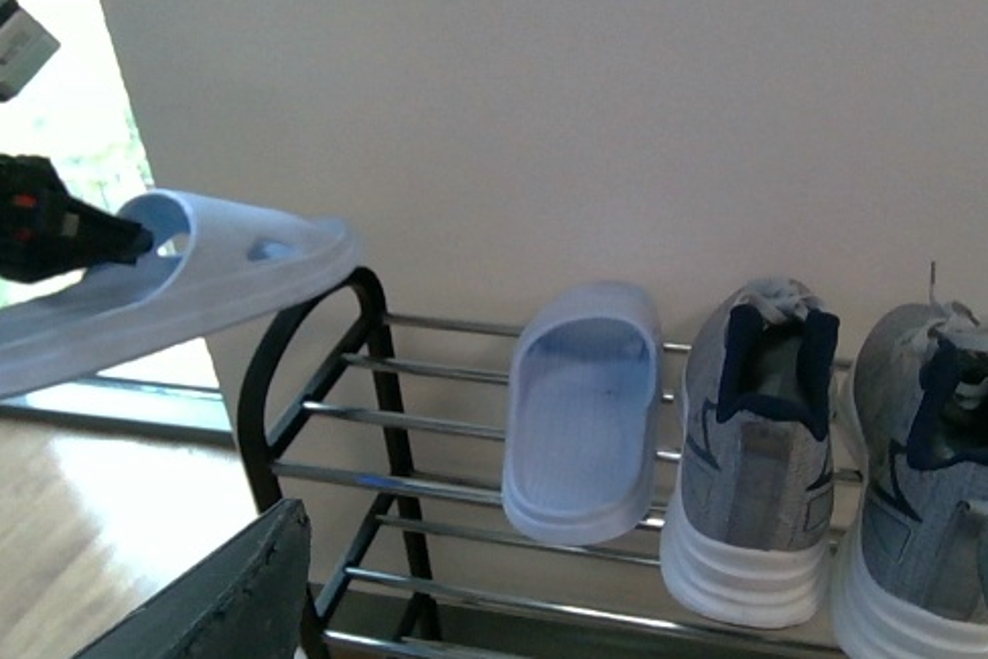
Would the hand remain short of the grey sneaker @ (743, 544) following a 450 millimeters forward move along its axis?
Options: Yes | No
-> No
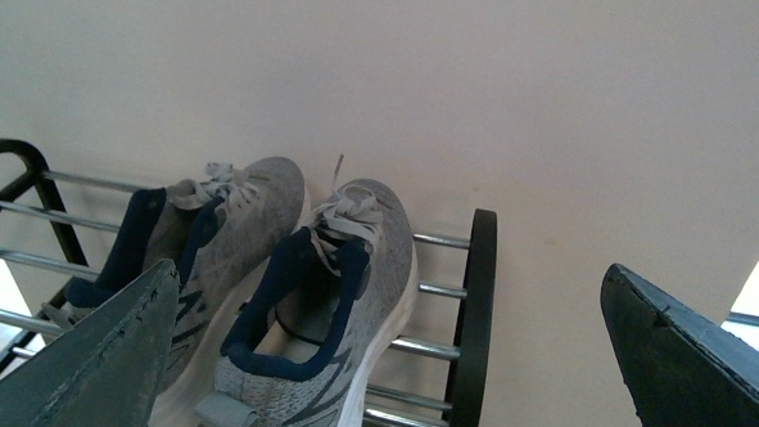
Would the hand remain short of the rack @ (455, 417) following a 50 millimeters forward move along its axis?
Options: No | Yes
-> Yes
